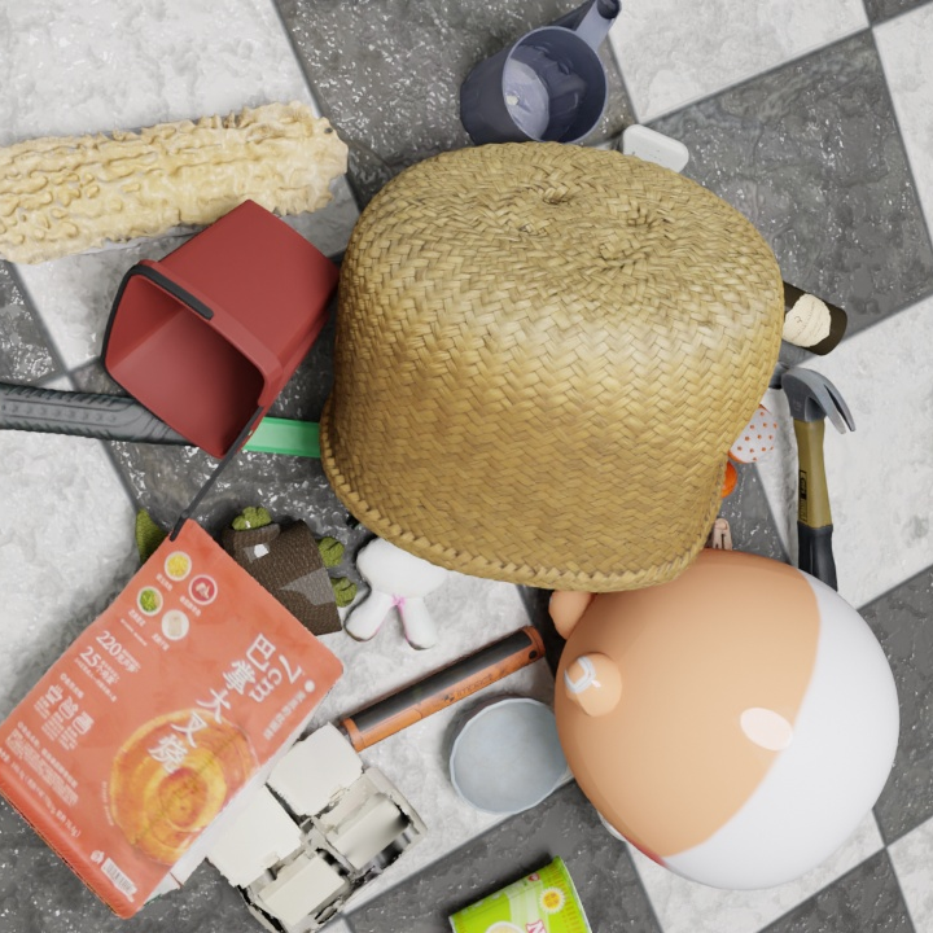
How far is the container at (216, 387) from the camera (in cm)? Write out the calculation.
Edges: (330, 301), (174, 525)
Real size ≈ 18.3 cm
Size in the image = √((330 − 174)² + (525 − 301)²) = 273 px
Focal length ≈ 1190 px
Distance from the camera = focal length × real size ÷ size in the image = 1190 × 18.3 ÷ 273 = 79.8 cm
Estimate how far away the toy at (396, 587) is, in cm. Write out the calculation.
Edges: (379, 537), (363, 641)
Real size ≈ 8.4 cm
Size in the image = √((379 − 363)² + (641 − 537)²) = 105 px
Distance from the camera = focal length × real size ÷ size in the image = 1190 × 8.4 ÷ 105 = 95.2 cm
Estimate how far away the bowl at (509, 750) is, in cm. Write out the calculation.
Edges: (448, 770), (570, 770)
Real size ≈ 10.3 cm
Size in the image = 570 − 448 = 122 px
Distance from the camera = focal length × real size ÷ size in the image = 1190 × 10.3 ÷ 122 = 100.5 cm
